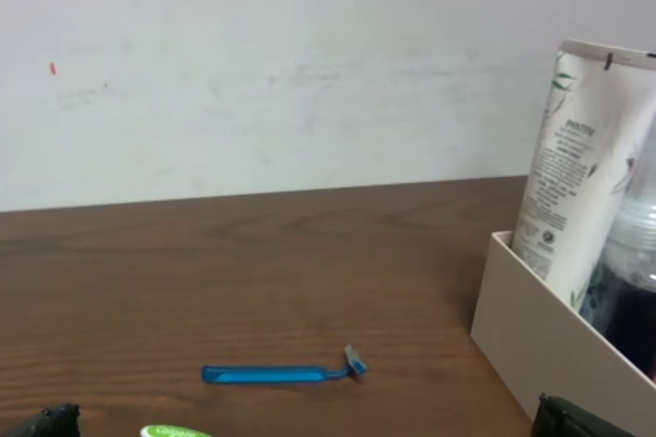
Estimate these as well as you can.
Need the tube's length. Report lengths in centimeters.
Answer:
Estimated 12.7 cm.
I'd like the distance from the camera to the tube. Report lengths in centimeters.
Answer:
The depth is 23.7 cm.
